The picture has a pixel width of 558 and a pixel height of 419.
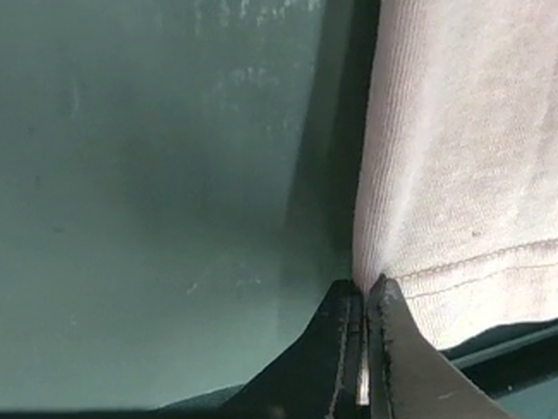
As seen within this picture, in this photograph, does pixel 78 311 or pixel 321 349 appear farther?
pixel 78 311

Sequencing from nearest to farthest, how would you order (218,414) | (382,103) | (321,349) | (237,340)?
(218,414)
(321,349)
(382,103)
(237,340)

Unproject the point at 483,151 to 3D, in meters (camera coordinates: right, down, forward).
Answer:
(0.047, -0.013, 0.150)

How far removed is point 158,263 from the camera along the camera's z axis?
0.448 feet

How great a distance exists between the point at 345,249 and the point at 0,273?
0.071 m

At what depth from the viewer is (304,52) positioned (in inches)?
4.90

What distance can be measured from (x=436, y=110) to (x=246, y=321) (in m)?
0.063

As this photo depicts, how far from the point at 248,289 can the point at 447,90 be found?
0.199 feet

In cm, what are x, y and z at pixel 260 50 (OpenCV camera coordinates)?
(-0.3, -2.8, 12.1)

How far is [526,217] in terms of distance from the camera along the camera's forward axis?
6.54 inches

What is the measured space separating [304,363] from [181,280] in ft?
0.169

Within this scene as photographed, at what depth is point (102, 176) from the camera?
0.122 m

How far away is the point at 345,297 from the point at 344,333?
0.019m

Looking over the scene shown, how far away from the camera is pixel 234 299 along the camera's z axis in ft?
0.488

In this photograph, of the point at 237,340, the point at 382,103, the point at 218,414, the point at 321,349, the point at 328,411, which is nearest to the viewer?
the point at 218,414

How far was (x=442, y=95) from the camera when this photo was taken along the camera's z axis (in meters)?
0.136

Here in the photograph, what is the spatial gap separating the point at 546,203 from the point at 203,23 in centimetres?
10.1

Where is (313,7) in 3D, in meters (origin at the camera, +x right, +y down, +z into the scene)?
(0.006, -0.036, 0.120)

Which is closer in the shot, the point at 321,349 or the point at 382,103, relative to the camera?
the point at 321,349

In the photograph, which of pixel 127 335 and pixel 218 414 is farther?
pixel 127 335

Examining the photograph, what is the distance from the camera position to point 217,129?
0.413ft

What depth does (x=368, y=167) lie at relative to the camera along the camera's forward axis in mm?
139

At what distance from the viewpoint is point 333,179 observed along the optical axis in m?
0.142
